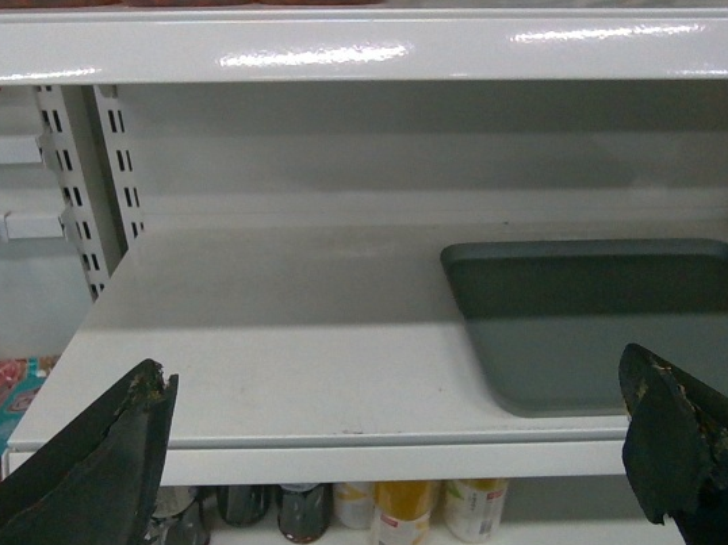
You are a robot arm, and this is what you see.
Q: Fingertips to the shelf lip near (466, 31), what's the distance? Answer in a sentence.
A: Distance is 7.6 inches.
